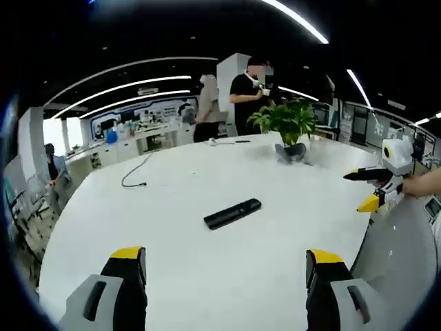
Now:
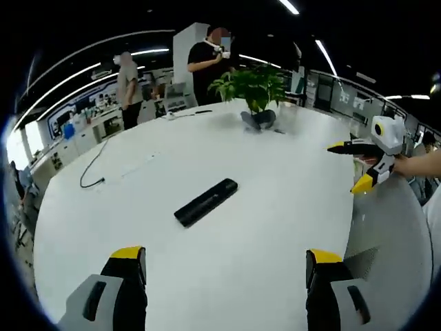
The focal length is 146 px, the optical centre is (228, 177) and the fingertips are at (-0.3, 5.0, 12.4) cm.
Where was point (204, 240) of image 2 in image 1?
[225, 242]
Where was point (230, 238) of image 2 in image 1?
[246, 243]
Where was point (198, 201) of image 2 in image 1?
[226, 212]
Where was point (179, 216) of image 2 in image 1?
[207, 221]
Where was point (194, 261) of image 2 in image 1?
[212, 256]
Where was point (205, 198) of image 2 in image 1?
[232, 210]
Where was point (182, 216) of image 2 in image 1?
[210, 221]
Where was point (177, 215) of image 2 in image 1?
[206, 219]
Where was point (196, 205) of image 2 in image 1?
[224, 215]
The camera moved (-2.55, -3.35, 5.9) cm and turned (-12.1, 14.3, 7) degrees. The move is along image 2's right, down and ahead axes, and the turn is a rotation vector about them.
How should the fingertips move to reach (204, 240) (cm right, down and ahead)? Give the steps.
Match in image 1: (225, 242)
Lens distortion: small
With the camera's turn undone = (225, 242) rotated by (12.1, -14.3, -7) degrees = (195, 211)
Parallax in y = 211 - 240 = -29 px
Pixels from centre = 211 - 177 = 34 px
Depth = (focal length * move down - pixels from centre * move ahead) / parallax = (146 * (-3.35) - 34 * 5.9) / (-29) = (-489.1 - 200.6) / (-29) = -689.7 / (-29) = 23.8 cm
Right of the camera: about -4.1 cm
Down from the camera: about 11.0 cm
From the fingertips = (right, down, depth) - fingertips = (-4.1, 11.0, 23.8) - (-0.3, 5.0, 12.4) = (-3.8, 6.0, 11.4) cm
Between the fingers? no
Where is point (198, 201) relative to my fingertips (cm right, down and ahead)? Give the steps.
Match in image 1: (226, 212)
Lens distortion: small
With the camera's turn undone = (226, 212) rotated by (12.1, -14.3, -7) degrees = (192, 183)
Parallax in y = 183 - 201 = -18 px
Pixels from centre = 183 - 177 = 6 px
Depth = (focal length * move down - pixels from centre * move ahead) / parallax = (146 * (-3.35) - 6 * 5.9) / (-18) = (-489.1 - 35.4) / (-18) = -524.5 / (-18) = 29.1 cm
Right of the camera = (x - centre x) * depth / focal length = (198 - 228) * 29.1 / 146 = -6.0 cm
Down from the camera = (y - centre y) * depth / focal length = (201 - 177) * 29.1 / 146 = 4.8 cm
From the fingertips = (right, down, depth) - fingertips = (-6.0, 4.8, 29.1) - (-0.3, 5.0, 12.4) = (-5.7, -0.2, 16.7) cm
Between the fingers? no
